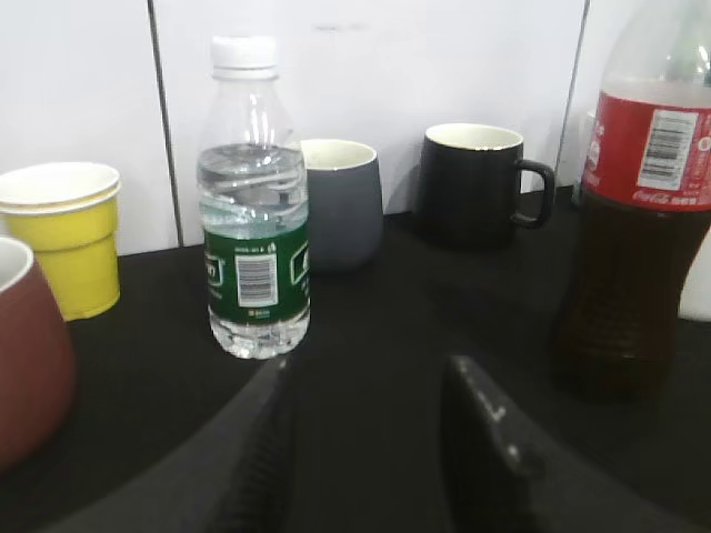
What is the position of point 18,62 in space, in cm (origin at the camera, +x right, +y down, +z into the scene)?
(-21.4, -11.8, 34.9)

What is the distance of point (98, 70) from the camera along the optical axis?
1.209 feet

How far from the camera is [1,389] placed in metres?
0.21

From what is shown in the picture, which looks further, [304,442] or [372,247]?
[372,247]

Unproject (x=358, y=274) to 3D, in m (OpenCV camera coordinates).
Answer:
(0.002, 0.019, 0.391)

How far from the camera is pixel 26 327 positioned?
0.22 meters

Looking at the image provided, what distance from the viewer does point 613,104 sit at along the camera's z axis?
234mm

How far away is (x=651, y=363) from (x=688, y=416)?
0.03 meters

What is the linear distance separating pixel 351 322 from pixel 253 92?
0.15m

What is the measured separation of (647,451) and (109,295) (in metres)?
0.31

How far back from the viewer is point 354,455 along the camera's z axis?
0.791 feet

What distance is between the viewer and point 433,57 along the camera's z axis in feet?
1.55

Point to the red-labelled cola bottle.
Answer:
(639, 212)

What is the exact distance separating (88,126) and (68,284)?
4.74 inches

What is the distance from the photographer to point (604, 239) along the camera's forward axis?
0.830ft

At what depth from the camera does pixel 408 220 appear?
49.1 centimetres

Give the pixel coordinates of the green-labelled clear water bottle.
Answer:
[257, 212]

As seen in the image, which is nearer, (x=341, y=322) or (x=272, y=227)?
(x=272, y=227)

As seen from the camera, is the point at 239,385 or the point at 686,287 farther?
the point at 686,287
